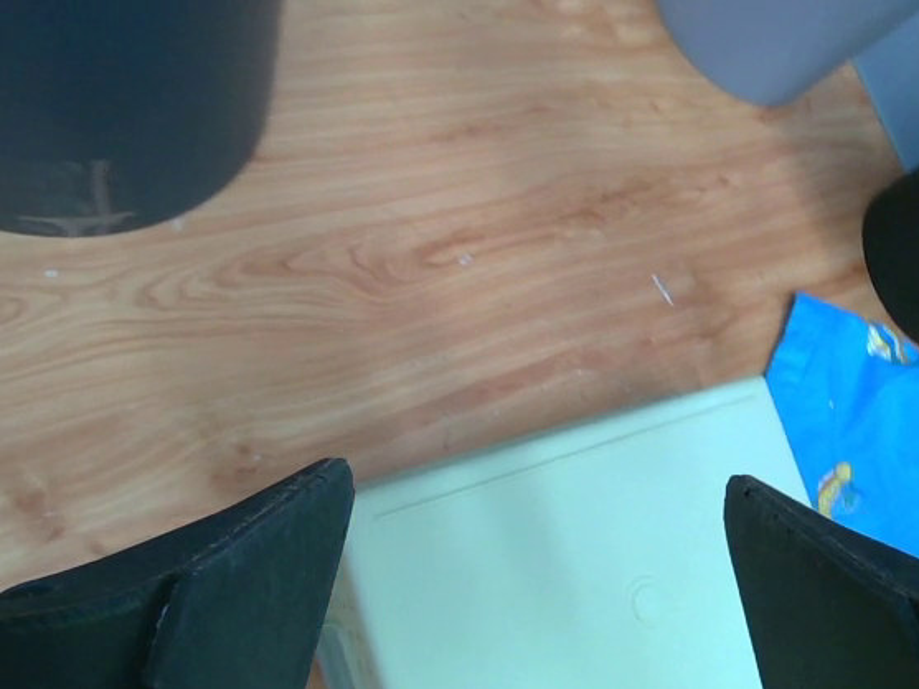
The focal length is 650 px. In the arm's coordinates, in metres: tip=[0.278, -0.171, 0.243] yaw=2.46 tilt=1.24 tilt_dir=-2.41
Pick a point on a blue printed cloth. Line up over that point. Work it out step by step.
Blue printed cloth: at (867, 412)
Where the gripper would land: (398, 542)
Error right in the picture ~ 0.378 m
Error up in the picture ~ 0.133 m
Picture right, in the arm's axes = (cos(yaw), sin(yaw)) = (cos(2.46), sin(2.46)) = (-0.777, 0.630)
Picture up, in the arm's axes = (-sin(yaw), cos(yaw)) = (-0.630, -0.777)
Move = error right * picture right + error up * picture up = 0.378 * (-0.777, 0.630) + 0.133 * (-0.630, -0.777) = (-0.377, 0.135) m
Goal = tip + move = (0.278, -0.171) + (-0.377, 0.135) = (-0.099, -0.036) m
Length of the move = sqrt((-0.377)**2 + 0.135**2) = 0.400 m
Lined up before the move (within 0.02 m)? 0.400 >= 0.02, so no
